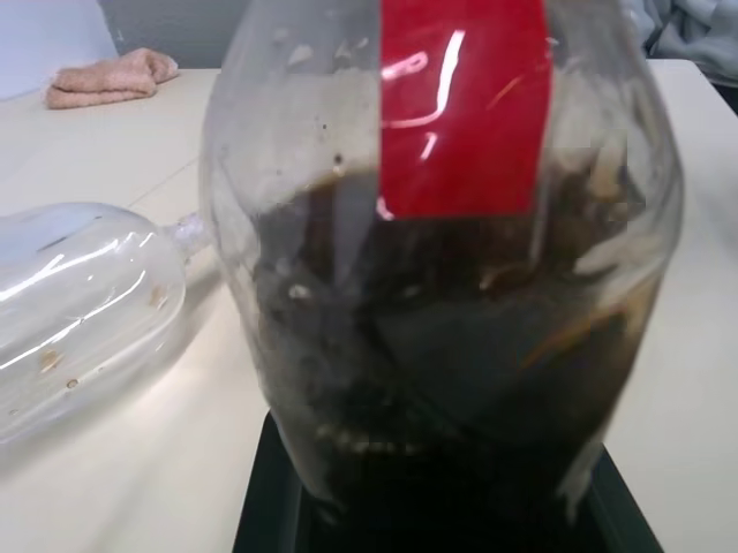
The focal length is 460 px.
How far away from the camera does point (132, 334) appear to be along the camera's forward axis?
175mm

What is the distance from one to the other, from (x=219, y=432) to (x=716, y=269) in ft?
0.759

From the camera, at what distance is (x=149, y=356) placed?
18.9 cm

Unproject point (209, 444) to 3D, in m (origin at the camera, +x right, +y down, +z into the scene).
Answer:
(-0.056, 0.059, 0.160)

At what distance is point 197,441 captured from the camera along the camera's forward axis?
16.1 centimetres

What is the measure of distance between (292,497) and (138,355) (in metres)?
0.150

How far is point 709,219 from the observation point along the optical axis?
245mm

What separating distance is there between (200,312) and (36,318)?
70 millimetres

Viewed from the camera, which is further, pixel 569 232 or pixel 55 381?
pixel 55 381

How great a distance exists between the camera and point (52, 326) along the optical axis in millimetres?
159

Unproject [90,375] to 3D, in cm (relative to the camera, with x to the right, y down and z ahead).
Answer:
(-10.3, 3.6, 16.7)

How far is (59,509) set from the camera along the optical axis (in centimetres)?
14.5

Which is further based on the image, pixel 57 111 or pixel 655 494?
pixel 57 111

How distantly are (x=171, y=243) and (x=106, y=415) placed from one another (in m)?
0.070

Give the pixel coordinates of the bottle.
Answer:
(444, 265)

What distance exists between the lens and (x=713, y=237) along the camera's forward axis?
0.760 ft

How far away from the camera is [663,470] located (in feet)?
0.449

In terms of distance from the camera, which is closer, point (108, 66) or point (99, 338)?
point (99, 338)
